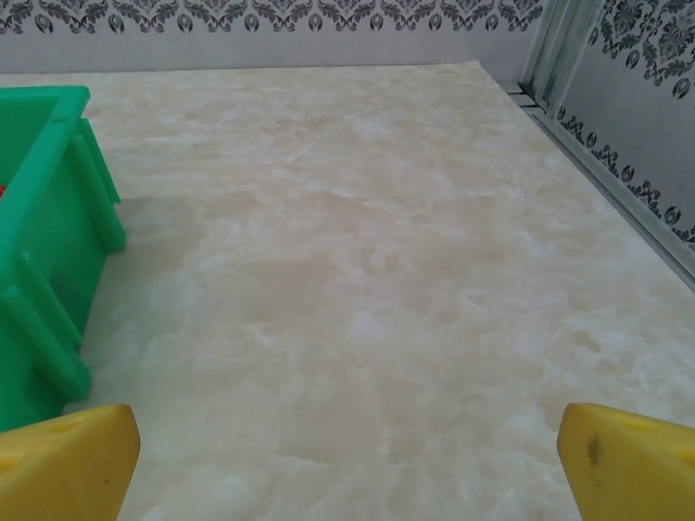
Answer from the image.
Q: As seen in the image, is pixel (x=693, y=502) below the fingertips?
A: Yes.
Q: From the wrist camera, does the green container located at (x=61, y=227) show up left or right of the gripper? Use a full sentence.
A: In the photo, the green container located at (x=61, y=227) is found to the left of the gripper.
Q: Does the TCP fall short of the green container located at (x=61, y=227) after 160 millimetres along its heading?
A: No.
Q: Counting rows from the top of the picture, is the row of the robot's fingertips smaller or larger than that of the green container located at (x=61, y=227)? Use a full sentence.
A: The row number is larger for the robot's fingertips.
